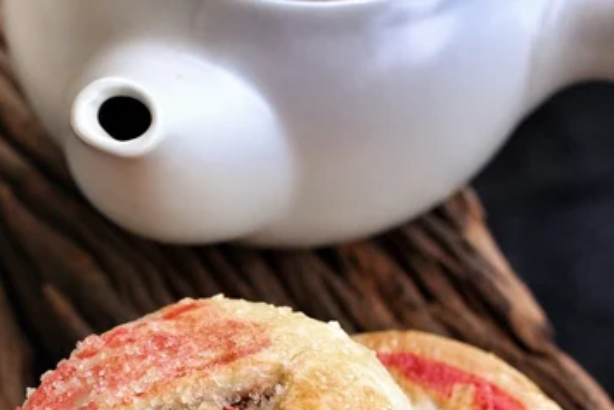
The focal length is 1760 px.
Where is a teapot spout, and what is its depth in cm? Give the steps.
Location: (177, 146)
Edges: (76, 92), (286, 206)
Apparent size = √((286 - 76)² + (206 - 92)²) = 239 px
Physical size ≈ 4.1 cm
Distance from the camera = focal length × physical size / apparent size = 1760 × 4.1 / 239 = 30.2 cm
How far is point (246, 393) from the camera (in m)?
0.272
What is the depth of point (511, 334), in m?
0.343
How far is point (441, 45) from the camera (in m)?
0.298
